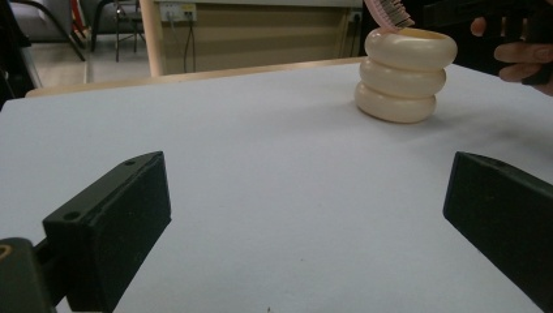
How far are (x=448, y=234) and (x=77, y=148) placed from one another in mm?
315

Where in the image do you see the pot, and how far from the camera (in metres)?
(403, 74), 0.321 metres

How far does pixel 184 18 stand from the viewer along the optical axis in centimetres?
142.1

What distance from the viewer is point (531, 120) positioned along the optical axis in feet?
1.271

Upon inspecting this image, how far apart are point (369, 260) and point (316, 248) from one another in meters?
0.034

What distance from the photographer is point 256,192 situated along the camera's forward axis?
0.734ft

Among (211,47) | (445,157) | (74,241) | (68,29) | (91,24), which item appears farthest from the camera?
(91,24)

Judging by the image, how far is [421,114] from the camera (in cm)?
34.3

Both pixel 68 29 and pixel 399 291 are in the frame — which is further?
pixel 68 29

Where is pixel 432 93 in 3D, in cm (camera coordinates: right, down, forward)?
(18.4, -7.5, 33.2)

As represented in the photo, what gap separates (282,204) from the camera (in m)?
0.214

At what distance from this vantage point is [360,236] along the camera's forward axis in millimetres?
192

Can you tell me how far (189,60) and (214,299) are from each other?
156.6 centimetres

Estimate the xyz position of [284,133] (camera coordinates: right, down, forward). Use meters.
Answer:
(0.009, -0.025, 0.310)

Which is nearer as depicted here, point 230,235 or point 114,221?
point 114,221

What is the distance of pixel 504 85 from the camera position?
516 mm

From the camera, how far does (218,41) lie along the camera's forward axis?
5.036 ft

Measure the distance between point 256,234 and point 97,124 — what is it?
0.734 feet
